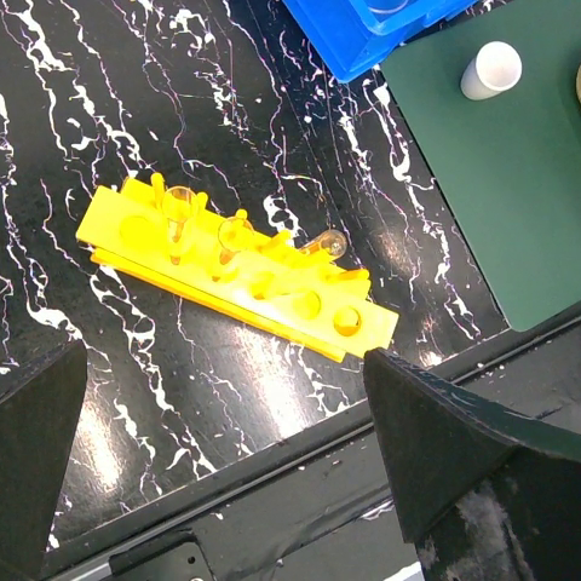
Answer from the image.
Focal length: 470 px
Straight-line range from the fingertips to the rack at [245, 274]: 7 inches.
